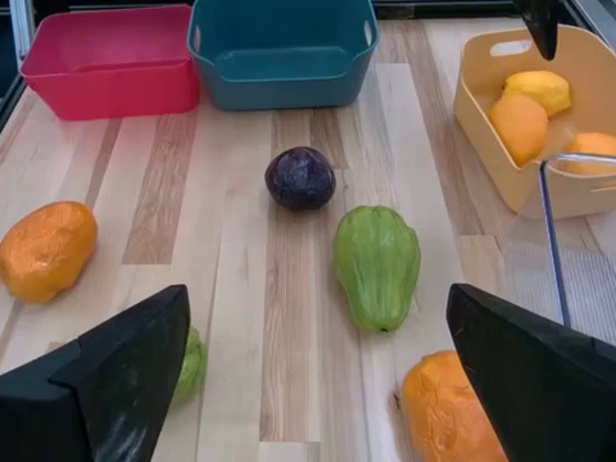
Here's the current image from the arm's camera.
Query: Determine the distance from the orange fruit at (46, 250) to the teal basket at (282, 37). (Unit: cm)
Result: 38.9 cm
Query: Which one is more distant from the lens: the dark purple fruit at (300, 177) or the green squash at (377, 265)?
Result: the dark purple fruit
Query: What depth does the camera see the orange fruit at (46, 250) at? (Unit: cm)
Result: 32.0 cm
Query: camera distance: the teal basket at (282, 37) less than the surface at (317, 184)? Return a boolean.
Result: false
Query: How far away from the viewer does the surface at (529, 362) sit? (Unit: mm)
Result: 79 mm
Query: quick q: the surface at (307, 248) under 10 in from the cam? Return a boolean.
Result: false
